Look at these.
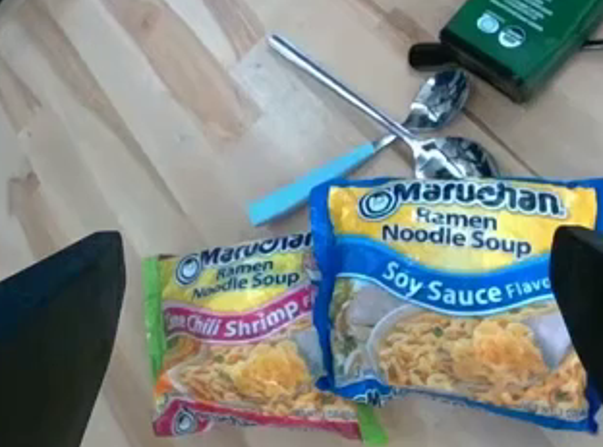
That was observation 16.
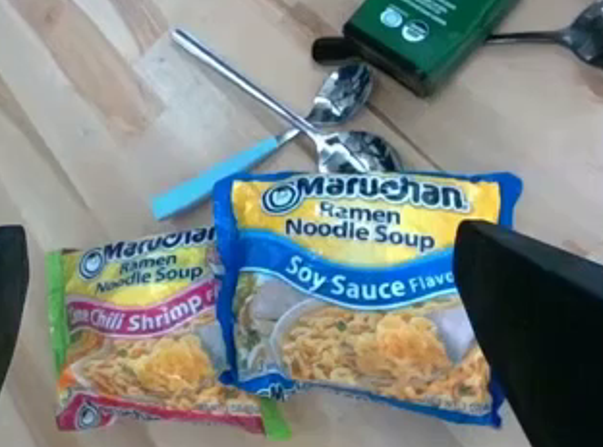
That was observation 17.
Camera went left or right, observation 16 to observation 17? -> Right.
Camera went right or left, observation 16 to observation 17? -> Right.
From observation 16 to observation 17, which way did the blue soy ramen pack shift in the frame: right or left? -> Left.
